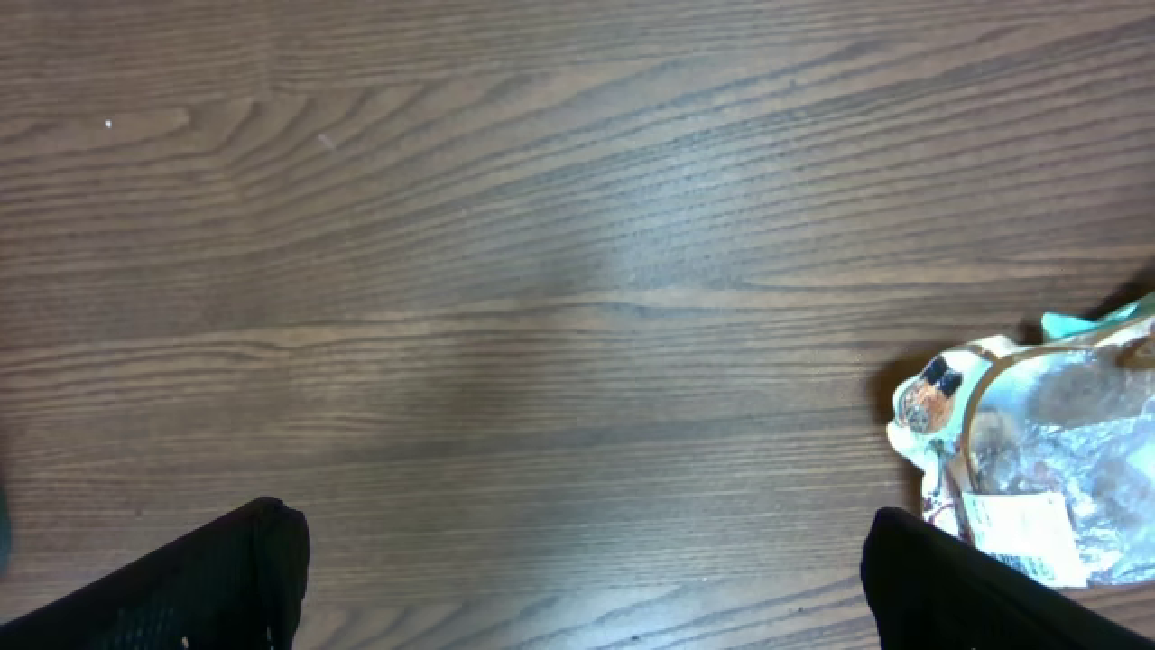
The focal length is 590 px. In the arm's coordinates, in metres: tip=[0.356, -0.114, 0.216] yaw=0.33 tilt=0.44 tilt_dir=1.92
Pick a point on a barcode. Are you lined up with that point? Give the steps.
Barcode: at (1036, 562)
Spot straight below the gripper: (579, 380)
Gap right in the picture ≈ 0.221 m
Gap up in the picture ≈ -0.080 m
Picture right, in the arm's axes = (cos(yaw), sin(yaw)) = (cos(0.33), sin(0.33)) = (0.946, 0.324)
Picture up, in the arm's axes = (-sin(yaw), cos(yaw)) = (-0.324, 0.946)
Move = gap right × picture right + gap up × picture up = 0.221 × (0.946, 0.324) + (-0.080) × (-0.324, 0.946) = (0.235, -0.004) m
New position = tip + move = (0.356, -0.114) + (0.235, -0.004) = (0.591, -0.118) m
Distance to move = √(0.235² + (-0.004)²) = 0.235 m
Lined up (within 0.02 m)? 0.235 ≥ 0.02, so no
